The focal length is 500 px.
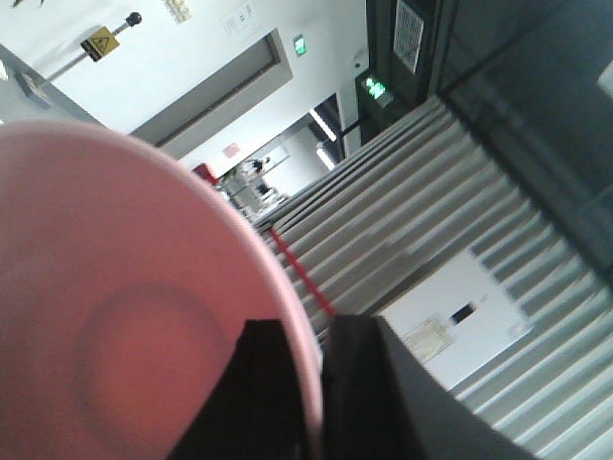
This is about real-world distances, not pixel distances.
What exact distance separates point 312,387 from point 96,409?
9.8 cm

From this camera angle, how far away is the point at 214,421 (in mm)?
84

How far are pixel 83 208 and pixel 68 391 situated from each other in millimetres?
61

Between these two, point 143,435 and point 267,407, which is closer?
point 267,407

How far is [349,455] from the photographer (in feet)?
0.263

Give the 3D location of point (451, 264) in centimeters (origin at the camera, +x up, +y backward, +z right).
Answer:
(-21.6, -311.7, 90.3)

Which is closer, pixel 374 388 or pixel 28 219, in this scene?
pixel 374 388

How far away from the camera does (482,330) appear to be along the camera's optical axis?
297.5cm

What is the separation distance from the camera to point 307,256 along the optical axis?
3.949m

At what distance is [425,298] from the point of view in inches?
120.28

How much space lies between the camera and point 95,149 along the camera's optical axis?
0.419ft

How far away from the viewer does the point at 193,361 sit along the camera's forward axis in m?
0.162

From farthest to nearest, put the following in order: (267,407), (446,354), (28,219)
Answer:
1. (446,354)
2. (28,219)
3. (267,407)

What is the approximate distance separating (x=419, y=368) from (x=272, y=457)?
3.0 cm

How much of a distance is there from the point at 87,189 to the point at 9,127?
0.085 feet

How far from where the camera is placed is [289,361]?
9.8 cm

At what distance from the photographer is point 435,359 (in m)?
2.943

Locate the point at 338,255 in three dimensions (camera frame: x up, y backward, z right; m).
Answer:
(-0.202, -3.899, 0.250)

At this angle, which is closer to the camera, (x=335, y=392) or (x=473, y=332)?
(x=335, y=392)

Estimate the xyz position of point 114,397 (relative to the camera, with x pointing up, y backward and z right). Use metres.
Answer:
(-0.054, -0.161, -0.061)

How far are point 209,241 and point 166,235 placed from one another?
16 mm

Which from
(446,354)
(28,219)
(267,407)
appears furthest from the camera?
(446,354)

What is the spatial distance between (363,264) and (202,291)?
3.723 meters
